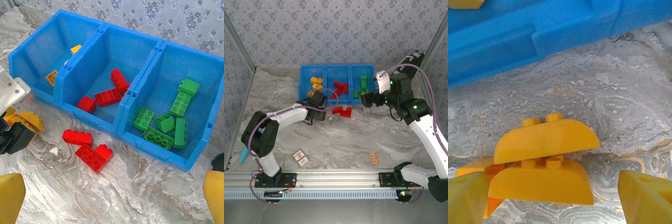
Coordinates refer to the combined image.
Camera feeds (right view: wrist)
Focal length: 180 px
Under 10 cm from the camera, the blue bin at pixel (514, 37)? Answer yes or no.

yes

